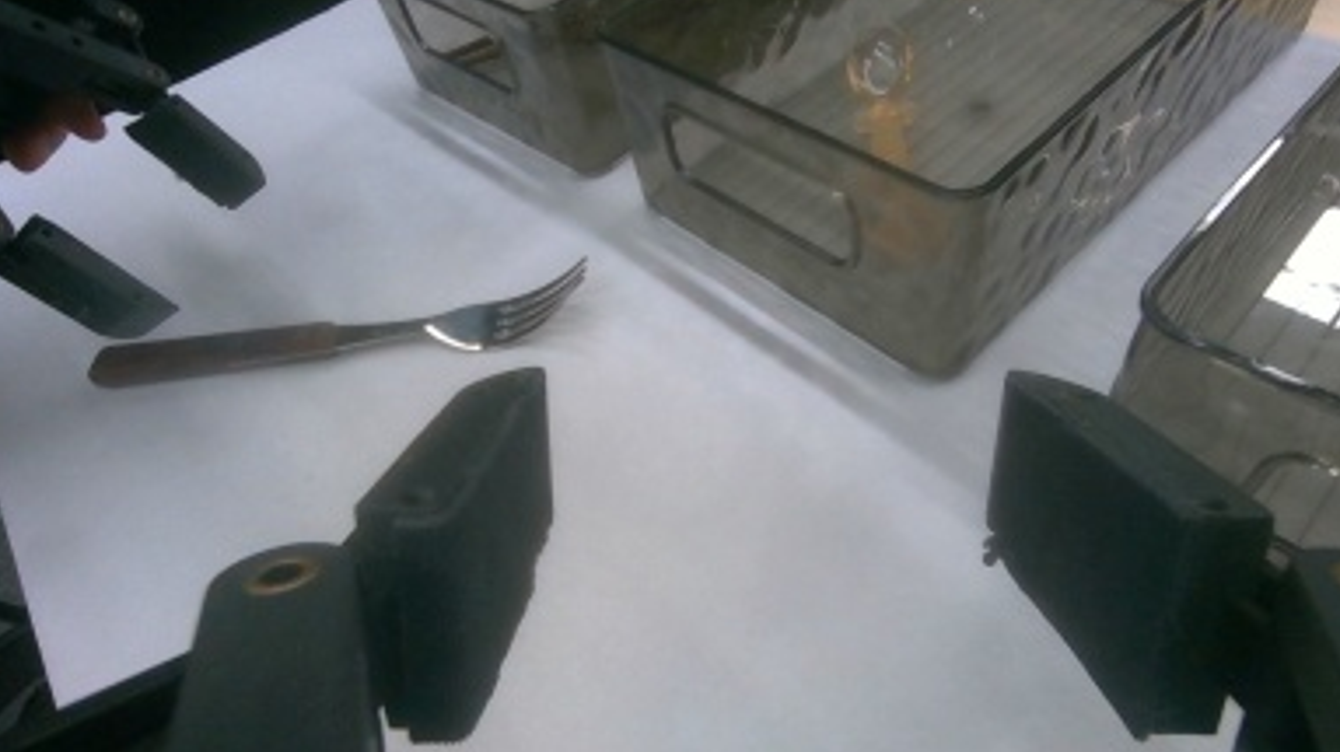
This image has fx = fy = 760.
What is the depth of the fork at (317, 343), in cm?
30.1
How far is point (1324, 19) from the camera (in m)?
0.325
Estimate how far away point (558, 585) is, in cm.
21.8
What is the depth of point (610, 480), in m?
0.237
